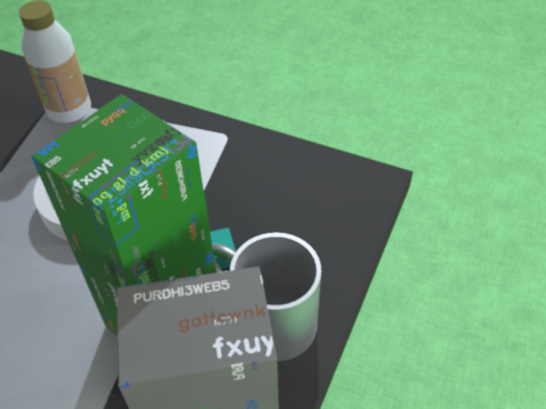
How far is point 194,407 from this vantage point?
38.8cm

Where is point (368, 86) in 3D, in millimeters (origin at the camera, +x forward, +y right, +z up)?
(1722, 246, 305)

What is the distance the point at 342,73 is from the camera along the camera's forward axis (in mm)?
1755

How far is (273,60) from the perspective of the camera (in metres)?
1.793

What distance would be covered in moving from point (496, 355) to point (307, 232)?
78.1 cm

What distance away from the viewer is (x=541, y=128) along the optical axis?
1.616 metres

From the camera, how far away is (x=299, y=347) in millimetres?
524

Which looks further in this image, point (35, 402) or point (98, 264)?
point (35, 402)

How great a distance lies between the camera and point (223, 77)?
175.5 centimetres

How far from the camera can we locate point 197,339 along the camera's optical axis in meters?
0.365

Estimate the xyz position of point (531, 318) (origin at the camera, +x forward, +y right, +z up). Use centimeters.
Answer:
(129.1, 50.0, -22.0)

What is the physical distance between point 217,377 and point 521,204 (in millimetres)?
1250

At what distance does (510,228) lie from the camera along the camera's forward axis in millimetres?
1427

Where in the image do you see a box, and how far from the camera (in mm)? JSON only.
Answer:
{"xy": [128, 201], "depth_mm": 374}

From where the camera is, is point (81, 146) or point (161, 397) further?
point (81, 146)

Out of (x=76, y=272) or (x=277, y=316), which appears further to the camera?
(x=76, y=272)

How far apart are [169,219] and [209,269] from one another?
0.293ft

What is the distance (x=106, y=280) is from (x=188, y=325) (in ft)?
0.356
